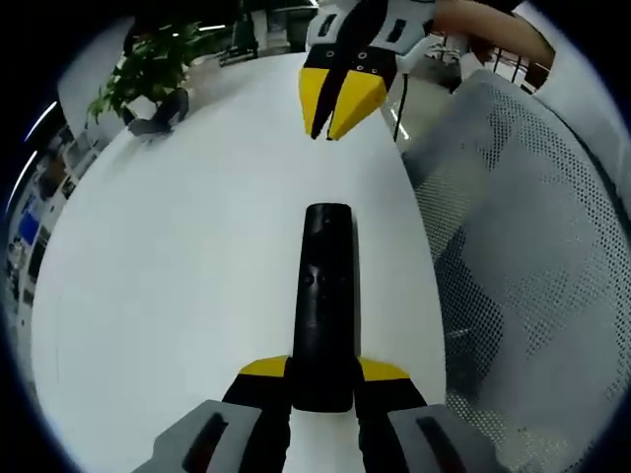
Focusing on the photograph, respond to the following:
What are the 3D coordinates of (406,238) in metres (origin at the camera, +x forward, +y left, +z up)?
(0.172, -0.071, 0.013)

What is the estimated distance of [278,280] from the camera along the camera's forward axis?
0.156 metres

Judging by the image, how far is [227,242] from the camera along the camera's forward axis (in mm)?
172

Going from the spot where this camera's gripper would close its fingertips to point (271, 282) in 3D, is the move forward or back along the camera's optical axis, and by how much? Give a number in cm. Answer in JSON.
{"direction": "forward", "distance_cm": 3.1}

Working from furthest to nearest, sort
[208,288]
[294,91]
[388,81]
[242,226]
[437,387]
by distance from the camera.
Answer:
[294,91]
[242,226]
[208,288]
[437,387]
[388,81]

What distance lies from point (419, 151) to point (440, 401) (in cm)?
24.8

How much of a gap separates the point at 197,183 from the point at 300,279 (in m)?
0.193

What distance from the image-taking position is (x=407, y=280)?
15.4cm

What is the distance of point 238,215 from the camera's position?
18.7 centimetres

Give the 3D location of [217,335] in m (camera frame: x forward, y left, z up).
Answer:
(0.135, 0.082, -0.062)

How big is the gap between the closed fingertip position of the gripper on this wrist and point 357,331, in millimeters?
28

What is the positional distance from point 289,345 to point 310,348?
0.029 metres

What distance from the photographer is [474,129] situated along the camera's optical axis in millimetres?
138

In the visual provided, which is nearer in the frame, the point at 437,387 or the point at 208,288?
the point at 437,387

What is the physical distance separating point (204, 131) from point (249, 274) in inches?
12.38

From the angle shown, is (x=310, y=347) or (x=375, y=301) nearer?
(x=310, y=347)

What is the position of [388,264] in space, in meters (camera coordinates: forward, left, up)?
(0.161, -0.051, -0.009)

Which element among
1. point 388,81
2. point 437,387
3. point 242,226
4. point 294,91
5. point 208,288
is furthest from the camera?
point 294,91

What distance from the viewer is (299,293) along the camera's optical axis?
0.130 metres

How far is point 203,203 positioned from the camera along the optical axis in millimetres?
196

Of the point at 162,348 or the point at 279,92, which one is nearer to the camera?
the point at 162,348

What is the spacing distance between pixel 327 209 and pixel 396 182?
103 millimetres

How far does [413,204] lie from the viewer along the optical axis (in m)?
0.190

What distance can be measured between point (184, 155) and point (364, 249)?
312mm

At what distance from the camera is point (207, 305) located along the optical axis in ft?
0.476

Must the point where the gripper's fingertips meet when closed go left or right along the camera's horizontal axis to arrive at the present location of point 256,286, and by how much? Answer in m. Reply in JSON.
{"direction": "left", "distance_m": 0.050}

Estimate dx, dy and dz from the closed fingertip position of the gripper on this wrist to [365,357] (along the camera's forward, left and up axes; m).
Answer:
(0.004, -0.030, -0.020)
